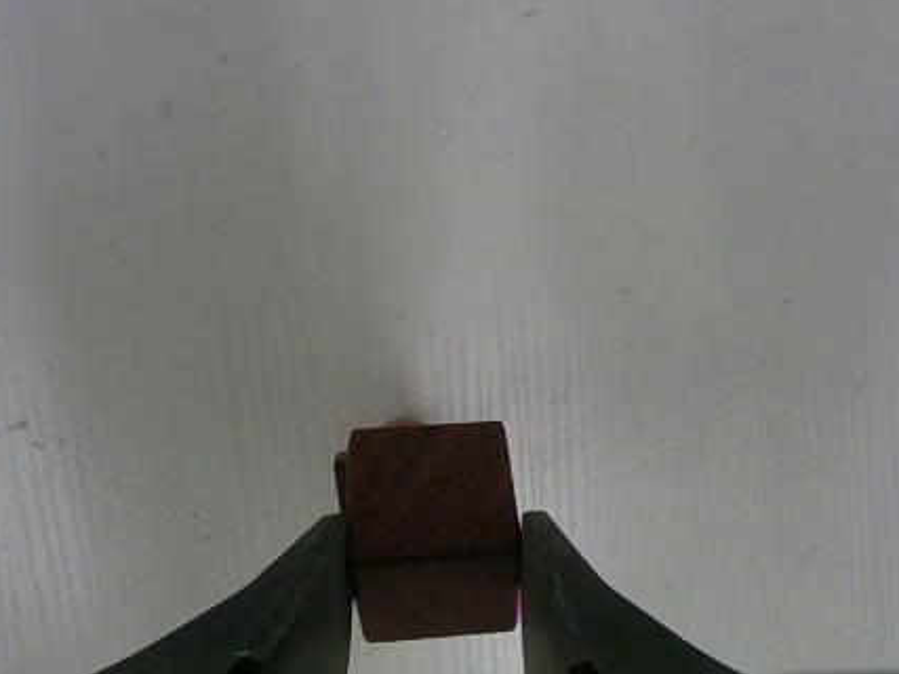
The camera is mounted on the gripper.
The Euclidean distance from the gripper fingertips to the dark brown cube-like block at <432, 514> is 0.2 in.
